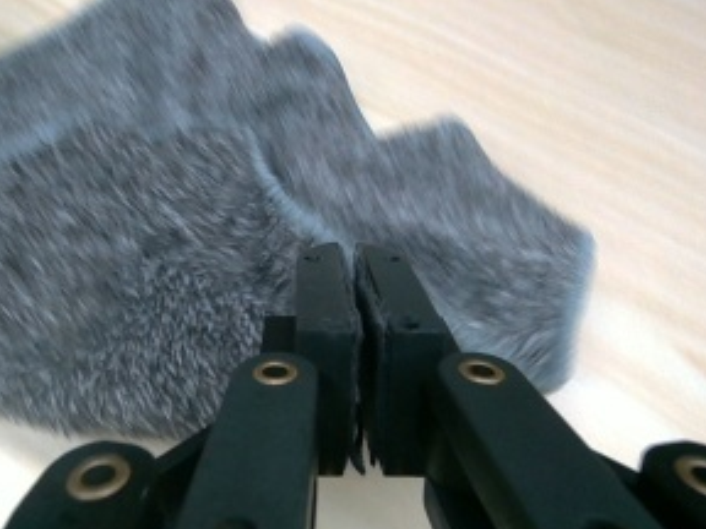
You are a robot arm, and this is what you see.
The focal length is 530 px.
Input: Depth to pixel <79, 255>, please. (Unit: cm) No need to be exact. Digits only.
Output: 18
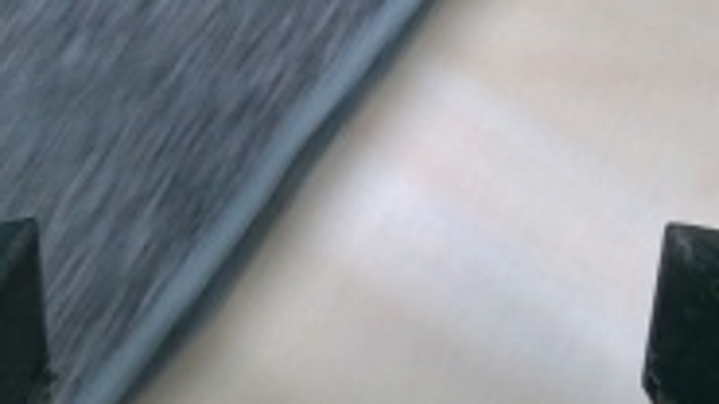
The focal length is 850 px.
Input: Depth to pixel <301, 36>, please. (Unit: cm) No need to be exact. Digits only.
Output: 18
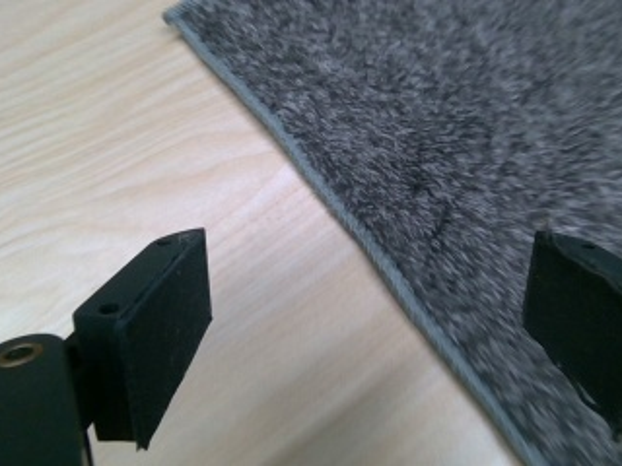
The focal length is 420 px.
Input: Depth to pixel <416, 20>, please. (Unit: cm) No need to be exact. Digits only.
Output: 21
